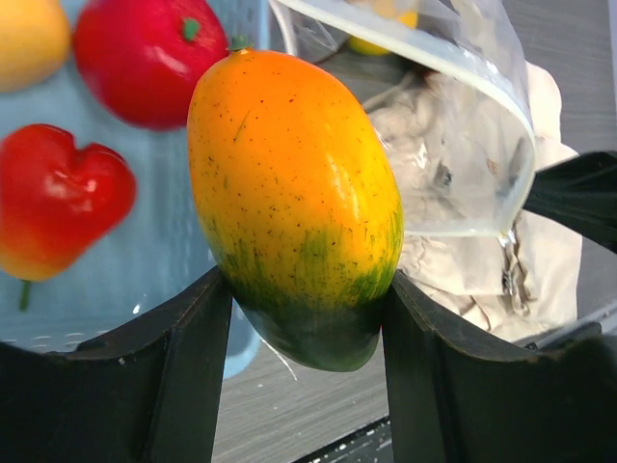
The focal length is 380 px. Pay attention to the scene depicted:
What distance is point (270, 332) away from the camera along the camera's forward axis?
120 mm

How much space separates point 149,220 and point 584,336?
584mm

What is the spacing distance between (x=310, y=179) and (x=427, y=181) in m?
0.254

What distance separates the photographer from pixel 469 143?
0.335m

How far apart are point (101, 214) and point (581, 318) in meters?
0.622

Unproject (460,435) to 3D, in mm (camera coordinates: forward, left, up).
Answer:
(69, -28, -37)

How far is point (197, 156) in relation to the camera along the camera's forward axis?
9.9 cm

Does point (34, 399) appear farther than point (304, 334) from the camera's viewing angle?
No

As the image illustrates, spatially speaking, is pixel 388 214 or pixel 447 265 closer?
pixel 388 214

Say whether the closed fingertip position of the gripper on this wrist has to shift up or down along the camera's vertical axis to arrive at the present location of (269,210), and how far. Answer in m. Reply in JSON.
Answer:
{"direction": "up", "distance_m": 0.022}

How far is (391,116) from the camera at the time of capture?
0.315 metres

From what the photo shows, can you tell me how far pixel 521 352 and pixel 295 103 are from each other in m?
0.070

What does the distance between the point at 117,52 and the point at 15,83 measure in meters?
0.055

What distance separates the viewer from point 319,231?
0.093 meters

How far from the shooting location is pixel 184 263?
0.252m

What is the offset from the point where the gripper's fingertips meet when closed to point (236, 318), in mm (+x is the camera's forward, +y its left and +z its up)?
(53, 36, -29)

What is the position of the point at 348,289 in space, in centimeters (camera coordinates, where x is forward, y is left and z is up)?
(10.3, -1.1, -1.5)

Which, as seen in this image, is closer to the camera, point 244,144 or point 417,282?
point 244,144

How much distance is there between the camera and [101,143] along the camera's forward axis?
229 millimetres

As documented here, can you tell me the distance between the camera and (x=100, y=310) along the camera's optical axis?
226 mm

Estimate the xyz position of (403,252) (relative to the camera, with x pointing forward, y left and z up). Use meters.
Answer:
(0.319, -0.080, -0.016)

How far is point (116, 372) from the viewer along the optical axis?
0.057 m

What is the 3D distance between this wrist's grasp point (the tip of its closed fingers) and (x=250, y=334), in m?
0.061

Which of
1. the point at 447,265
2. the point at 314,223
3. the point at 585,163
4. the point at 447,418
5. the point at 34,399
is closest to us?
the point at 34,399

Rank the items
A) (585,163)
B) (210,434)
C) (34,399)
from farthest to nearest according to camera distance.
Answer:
(585,163)
(210,434)
(34,399)

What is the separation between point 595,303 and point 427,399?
0.631 meters

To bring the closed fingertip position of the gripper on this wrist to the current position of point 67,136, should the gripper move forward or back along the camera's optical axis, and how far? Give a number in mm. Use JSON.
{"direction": "forward", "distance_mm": 30}
